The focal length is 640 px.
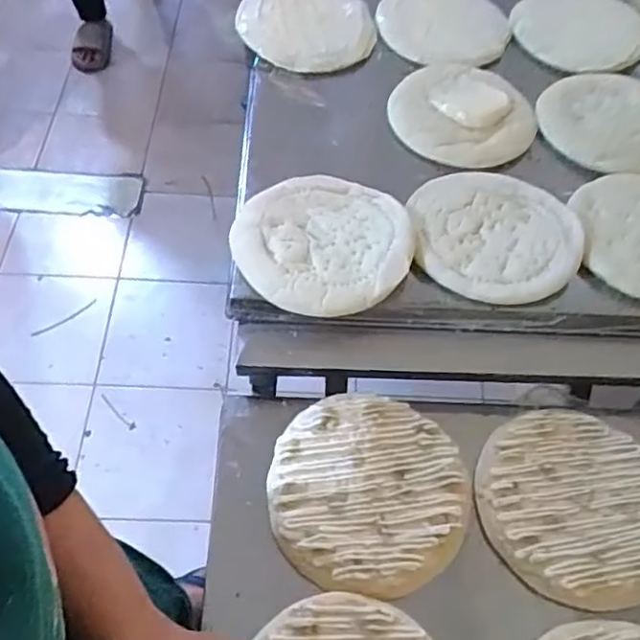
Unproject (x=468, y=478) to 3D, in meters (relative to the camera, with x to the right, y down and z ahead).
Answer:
(0.153, 0.163, 0.661)

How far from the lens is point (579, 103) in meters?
0.933

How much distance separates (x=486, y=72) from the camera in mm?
988

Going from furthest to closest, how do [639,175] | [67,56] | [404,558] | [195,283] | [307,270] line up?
[67,56] → [195,283] → [639,175] → [307,270] → [404,558]

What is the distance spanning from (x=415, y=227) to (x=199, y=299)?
1.023 metres

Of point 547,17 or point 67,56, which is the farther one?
point 67,56

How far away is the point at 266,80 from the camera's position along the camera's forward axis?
0.957 meters

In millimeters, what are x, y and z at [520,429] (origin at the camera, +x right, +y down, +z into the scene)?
(216, 118, 694)

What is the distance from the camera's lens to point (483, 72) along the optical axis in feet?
3.227

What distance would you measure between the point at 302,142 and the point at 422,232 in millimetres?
374

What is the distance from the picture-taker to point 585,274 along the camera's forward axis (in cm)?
72.6

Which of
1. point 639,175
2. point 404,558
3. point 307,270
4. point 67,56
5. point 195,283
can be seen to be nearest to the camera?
point 404,558

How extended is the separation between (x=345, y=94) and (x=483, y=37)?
0.276 metres

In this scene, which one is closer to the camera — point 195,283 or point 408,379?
point 408,379

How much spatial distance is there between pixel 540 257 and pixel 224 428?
1.326 ft

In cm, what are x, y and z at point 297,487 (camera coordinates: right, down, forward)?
(-2.3, 16.7, 64.3)

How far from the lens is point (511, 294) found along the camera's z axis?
708mm

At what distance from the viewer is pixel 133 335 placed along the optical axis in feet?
5.250

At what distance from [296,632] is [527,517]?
24.8 cm

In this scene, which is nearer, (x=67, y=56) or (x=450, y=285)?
(x=450, y=285)

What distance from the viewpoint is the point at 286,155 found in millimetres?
1039

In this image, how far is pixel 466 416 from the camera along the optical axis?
2.450 ft

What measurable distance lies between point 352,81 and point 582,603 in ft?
2.453
